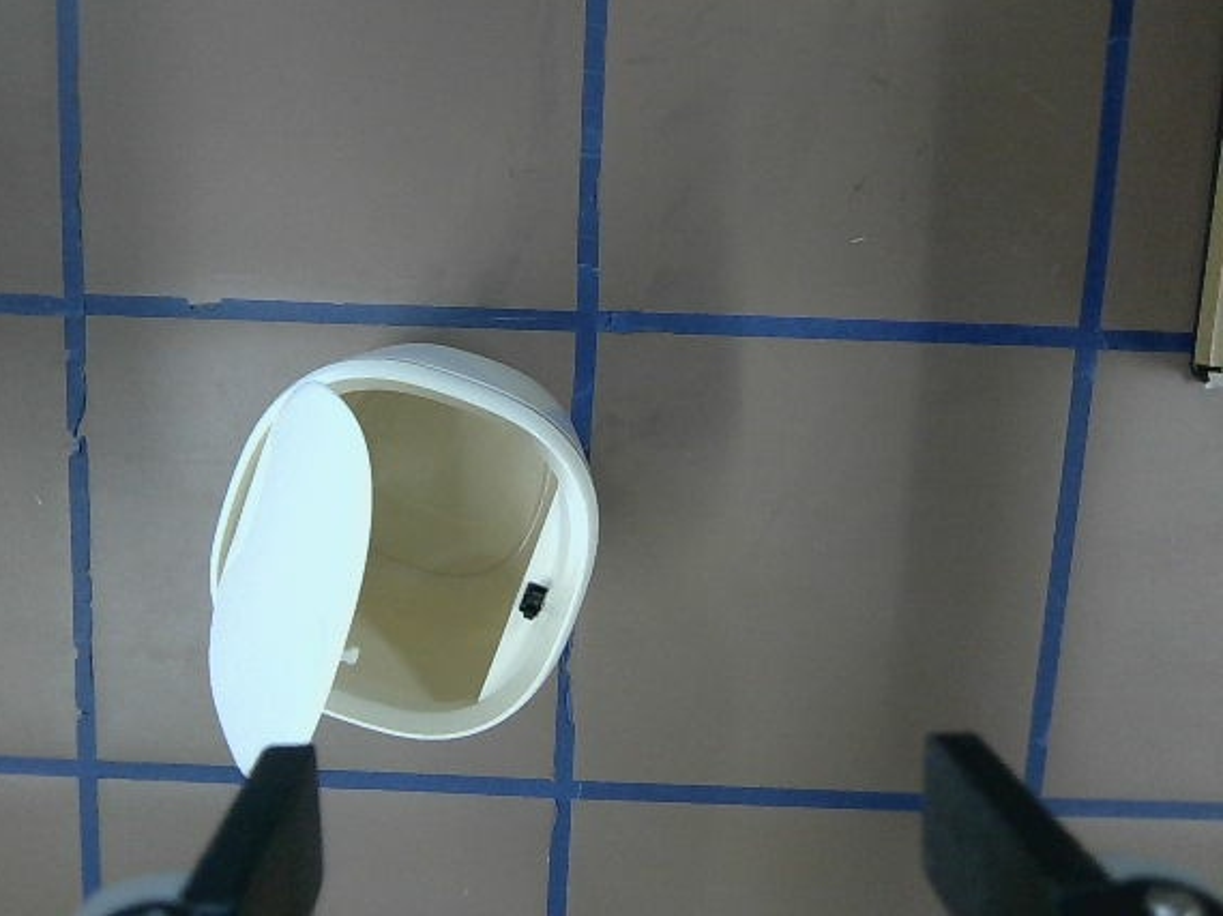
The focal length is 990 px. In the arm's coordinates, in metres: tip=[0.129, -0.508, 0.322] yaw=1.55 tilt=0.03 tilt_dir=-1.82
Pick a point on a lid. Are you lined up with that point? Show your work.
Lid: pixel (286, 595)
Going straight down, the gripper lands at: (591, 523)
Offset right in the image: about -0.092 m
Offset up in the image: about -0.010 m
Image right, in the arm's axes = (cos(yaw), sin(yaw)) = (cos(1.55), sin(1.55)) = (0.021, 1.000)
Image up, in the arm's axes = (-sin(yaw), cos(yaw)) = (-1.000, 0.021)
Move = offset right * image right + offset up * image up = -0.092 * (0.021, 1.000) + (-0.010) * (-1.000, 0.021) = (0.008, -0.092) m
Target = tip + move = (0.129, -0.508) + (0.008, -0.092) = (0.137, -0.600) m
Length of the move = sqrt(0.008^2 + (-0.092)^2) = 0.092 m
Lined up (within 0.02 m)? 0.092 >= 0.02, so no
